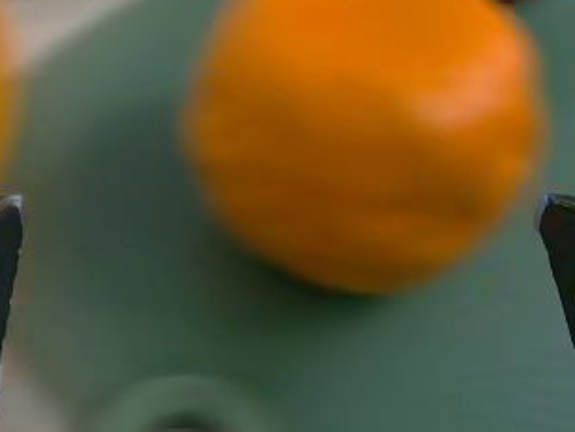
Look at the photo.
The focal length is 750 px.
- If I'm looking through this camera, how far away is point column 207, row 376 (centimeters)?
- I'd estimate 15.5 cm.
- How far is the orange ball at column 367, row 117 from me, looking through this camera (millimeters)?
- Around 135 mm.
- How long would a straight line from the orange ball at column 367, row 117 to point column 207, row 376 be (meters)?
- That's roughly 0.063 m.
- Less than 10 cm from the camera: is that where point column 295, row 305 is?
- no
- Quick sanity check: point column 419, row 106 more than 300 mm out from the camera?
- no
